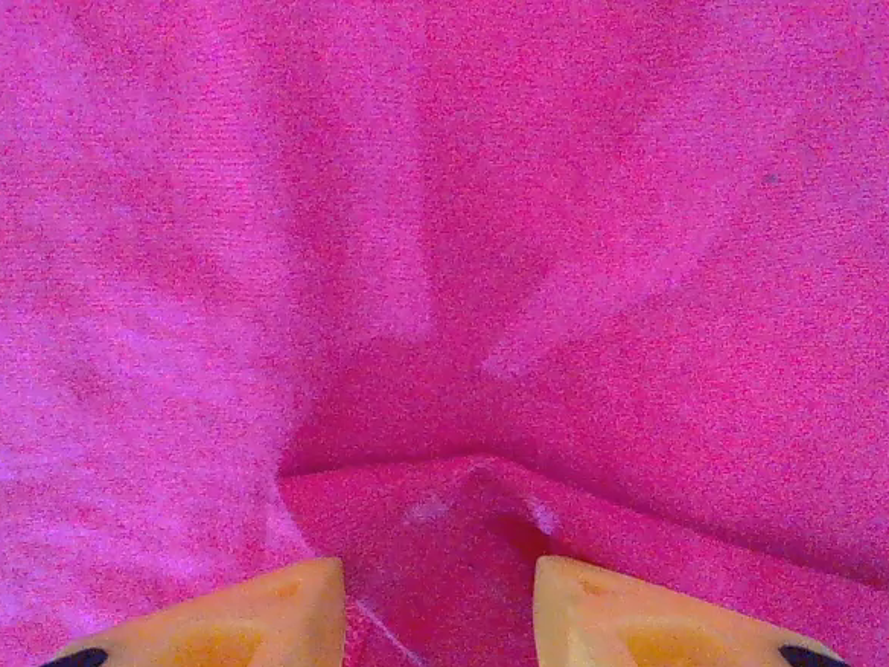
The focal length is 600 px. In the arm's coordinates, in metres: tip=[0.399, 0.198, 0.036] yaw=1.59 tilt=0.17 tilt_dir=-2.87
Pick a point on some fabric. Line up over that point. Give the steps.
Fabric: at (594, 244)
Where the gripper would land: (439, 581)
Offset right in the image: about 0.023 m
Offset up in the image: about 0.052 m
Image right, in the arm's axes = (cos(yaw), sin(yaw)) = (cos(1.59), sin(1.59)) = (-0.019, 1.000)
Image up, in the arm's axes = (-sin(yaw), cos(yaw)) = (-1.000, -0.019)
Move = offset right * image right + offset up * image up = 0.023 * (-0.019, 1.000) + 0.052 * (-1.000, -0.019) = (-0.052, 0.022) m
Target = tip + move = (0.399, 0.198) + (-0.052, 0.022) = (0.347, 0.220) m
Distance to move = sqrt((-0.052)^2 + 0.022^2) = 0.056 m
Lined up before the move (within 0.02 m)? 0.056 >= 0.02, so no
